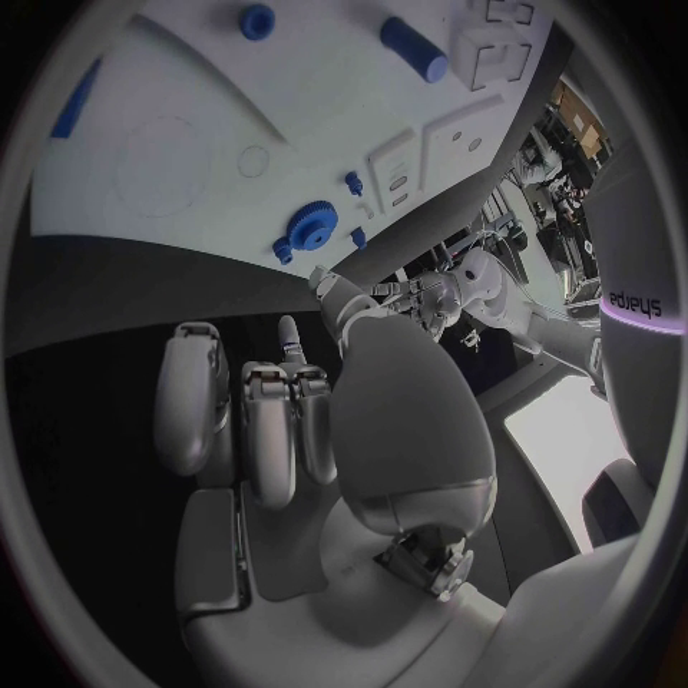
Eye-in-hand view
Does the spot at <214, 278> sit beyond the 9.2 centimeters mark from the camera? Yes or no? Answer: Yes
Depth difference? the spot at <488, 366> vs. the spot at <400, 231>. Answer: 206.1 centimeters farther.
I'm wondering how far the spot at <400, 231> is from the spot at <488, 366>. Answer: Straight line: 301.9 centimeters.
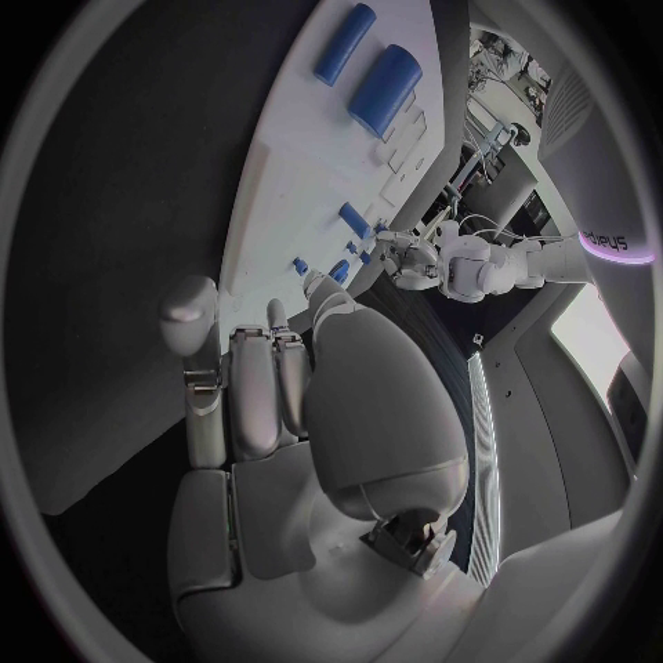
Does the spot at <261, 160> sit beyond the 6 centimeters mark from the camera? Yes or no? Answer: Yes
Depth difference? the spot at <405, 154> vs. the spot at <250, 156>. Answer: 8.3 centimeters farther.
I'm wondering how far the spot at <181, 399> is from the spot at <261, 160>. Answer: Straight line: 27.5 centimeters.
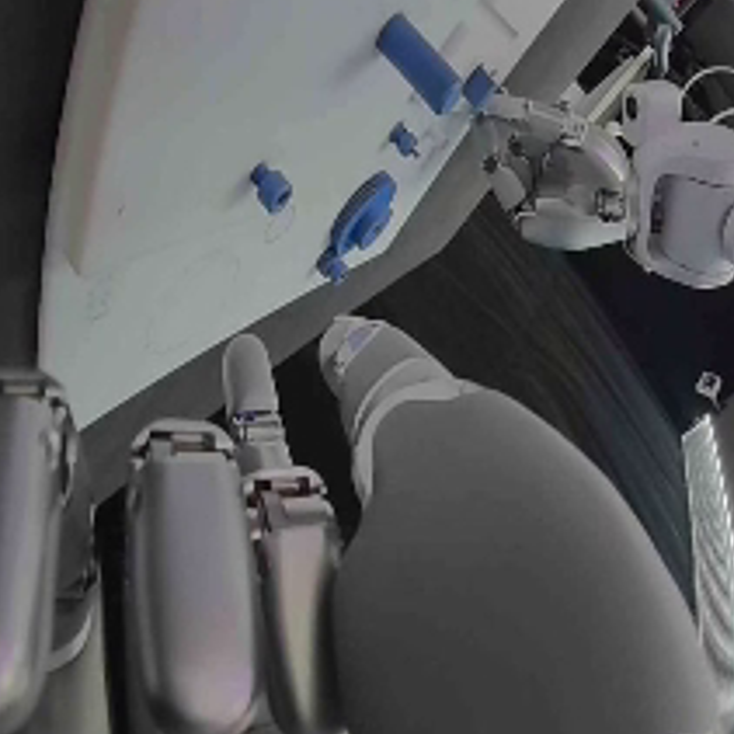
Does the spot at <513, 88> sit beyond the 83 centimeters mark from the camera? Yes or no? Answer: No
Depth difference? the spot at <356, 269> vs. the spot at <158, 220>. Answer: 34.9 centimeters farther.
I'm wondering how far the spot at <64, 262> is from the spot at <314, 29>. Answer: Straight line: 10.4 centimeters.
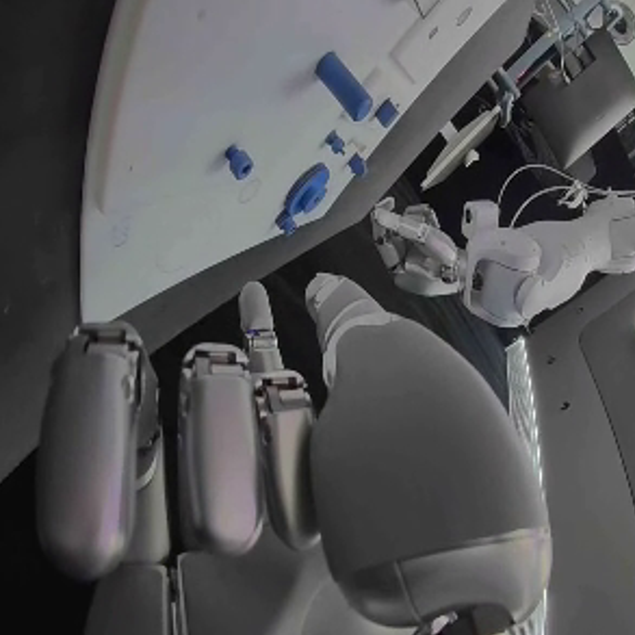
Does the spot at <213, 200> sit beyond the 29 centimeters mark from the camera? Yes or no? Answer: No
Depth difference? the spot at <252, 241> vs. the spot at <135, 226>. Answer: 17.5 centimeters farther.
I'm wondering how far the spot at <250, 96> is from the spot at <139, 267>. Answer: Straight line: 12.3 centimeters.
